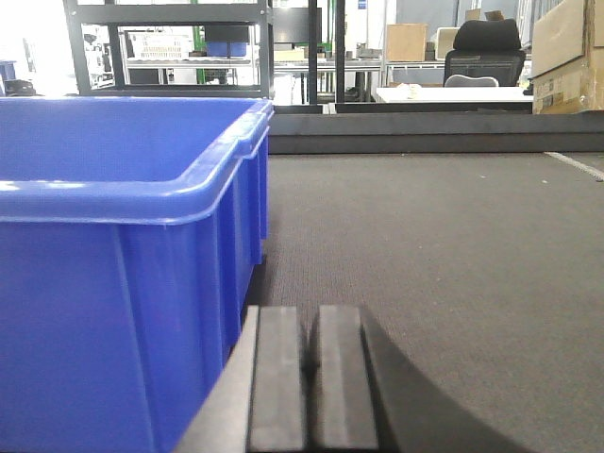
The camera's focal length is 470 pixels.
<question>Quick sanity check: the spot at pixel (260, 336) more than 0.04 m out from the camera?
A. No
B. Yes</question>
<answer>B. Yes</answer>
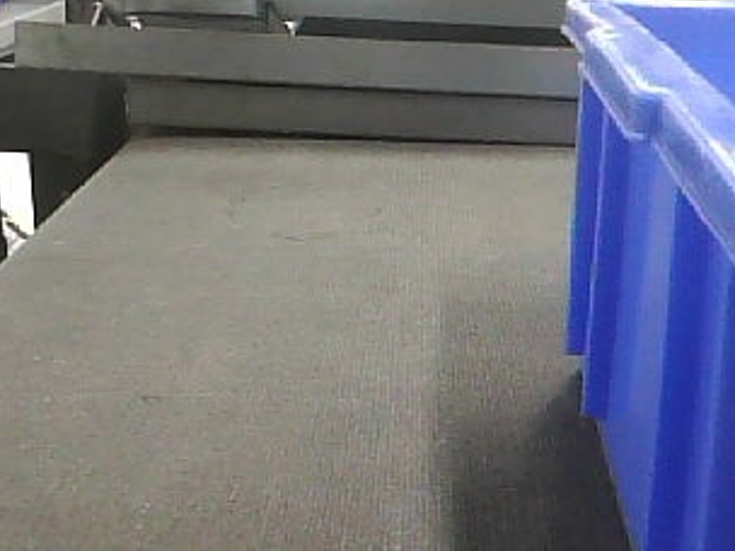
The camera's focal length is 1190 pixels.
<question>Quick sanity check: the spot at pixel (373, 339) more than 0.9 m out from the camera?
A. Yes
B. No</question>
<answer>B. No</answer>
